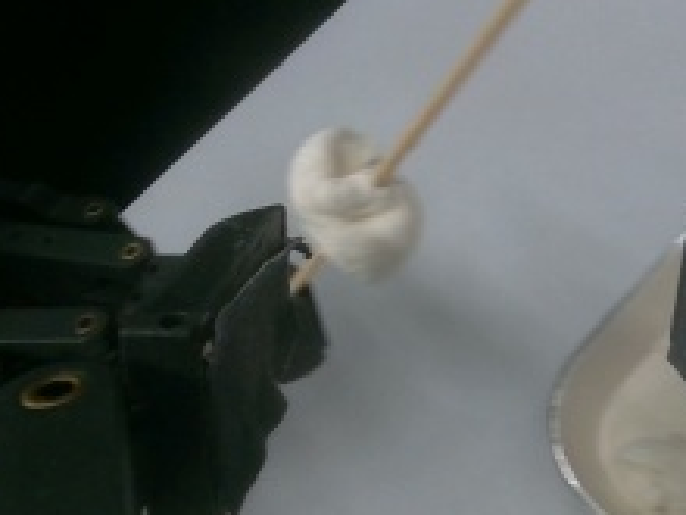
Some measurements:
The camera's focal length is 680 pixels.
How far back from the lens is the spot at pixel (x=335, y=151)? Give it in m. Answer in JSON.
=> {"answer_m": 0.131}
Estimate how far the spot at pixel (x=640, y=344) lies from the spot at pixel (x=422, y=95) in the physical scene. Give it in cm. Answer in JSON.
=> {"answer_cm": 18.5}
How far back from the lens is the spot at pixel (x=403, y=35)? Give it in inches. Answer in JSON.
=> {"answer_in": 14.8}
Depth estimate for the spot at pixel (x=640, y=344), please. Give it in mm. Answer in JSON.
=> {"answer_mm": 191}
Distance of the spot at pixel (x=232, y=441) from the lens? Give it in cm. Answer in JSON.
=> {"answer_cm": 7.9}
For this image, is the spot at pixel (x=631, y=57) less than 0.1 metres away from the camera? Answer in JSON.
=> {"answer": false}
